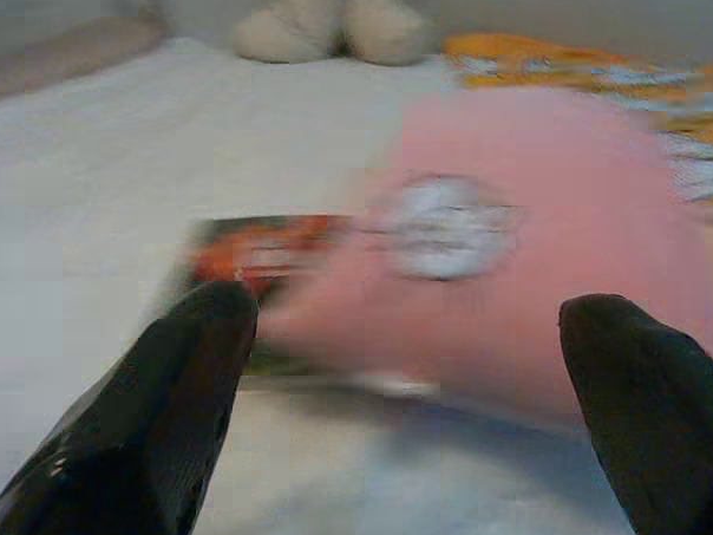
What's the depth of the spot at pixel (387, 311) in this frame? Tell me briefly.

In this image, the depth of the spot at pixel (387, 311) is roughly 238 mm.

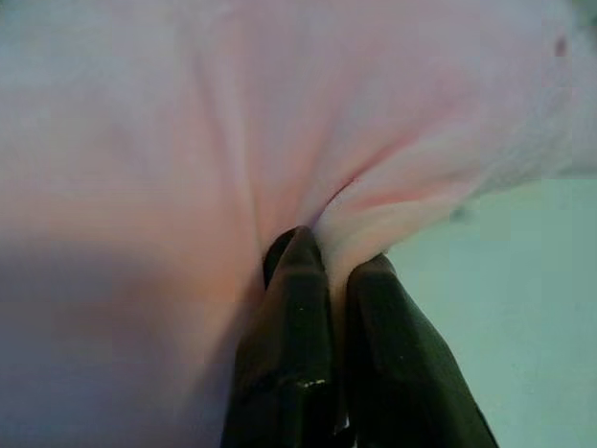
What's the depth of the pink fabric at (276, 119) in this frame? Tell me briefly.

In this image, the depth of the pink fabric at (276, 119) is roughly 102 mm.

